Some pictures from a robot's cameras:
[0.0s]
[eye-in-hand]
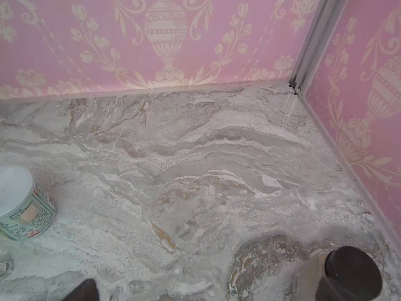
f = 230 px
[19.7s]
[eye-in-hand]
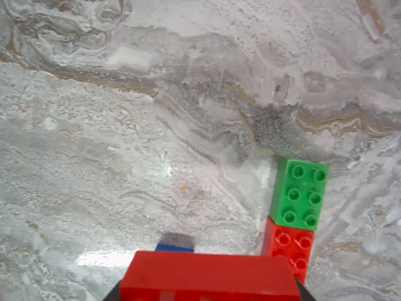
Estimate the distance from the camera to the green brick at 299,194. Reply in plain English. 16.3 centimetres, roughly.
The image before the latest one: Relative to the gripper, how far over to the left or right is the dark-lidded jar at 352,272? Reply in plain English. 12.6 centimetres to the right, roughly.
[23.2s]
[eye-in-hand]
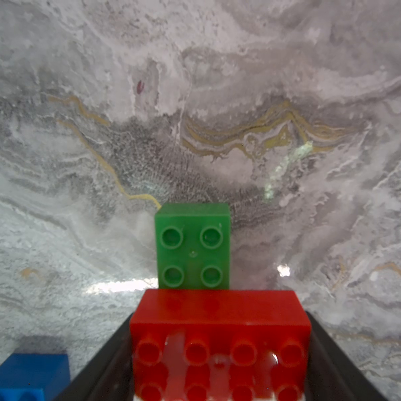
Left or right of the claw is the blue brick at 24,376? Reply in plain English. Should be left.
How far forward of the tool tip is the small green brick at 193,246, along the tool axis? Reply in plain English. It's 1.2 centimetres.
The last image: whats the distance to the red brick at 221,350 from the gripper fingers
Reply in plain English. About 1.8 centimetres.
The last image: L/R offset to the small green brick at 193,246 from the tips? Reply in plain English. Looks like 1.1 centimetres to the left.
